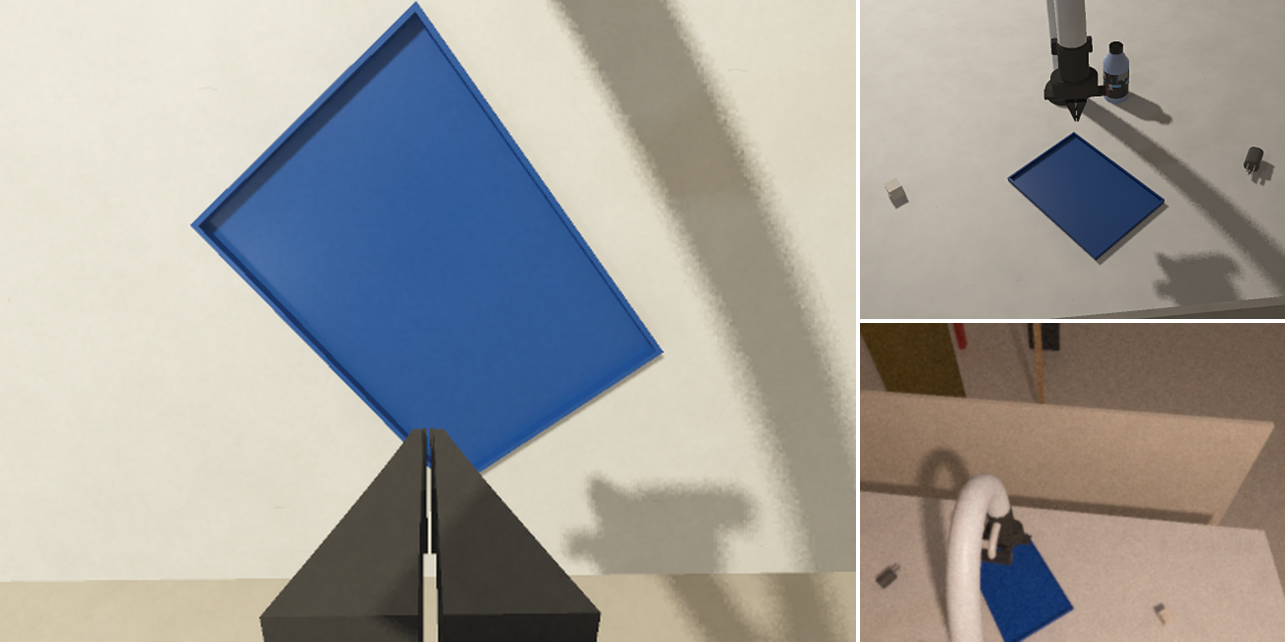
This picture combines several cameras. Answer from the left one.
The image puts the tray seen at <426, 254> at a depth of 27.8 cm.
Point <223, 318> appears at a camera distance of 29.7 cm.
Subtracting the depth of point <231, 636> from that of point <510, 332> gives -28.7 cm.
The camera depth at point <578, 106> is 25.1 cm.
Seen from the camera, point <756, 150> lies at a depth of 25.8 cm.
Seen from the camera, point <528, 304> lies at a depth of 28.9 cm.
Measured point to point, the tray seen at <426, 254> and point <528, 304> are 7.6 cm apart.
